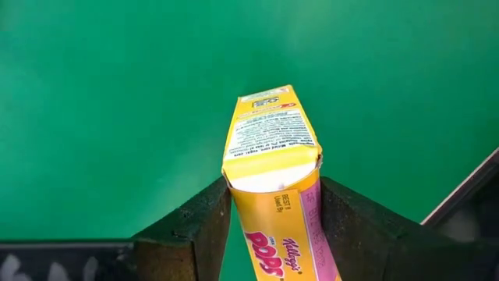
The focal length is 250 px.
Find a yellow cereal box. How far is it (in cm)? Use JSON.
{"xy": [273, 155], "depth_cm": 9.1}
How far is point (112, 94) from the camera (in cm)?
22.8
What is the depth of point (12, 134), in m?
0.234
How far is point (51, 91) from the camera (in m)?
0.224
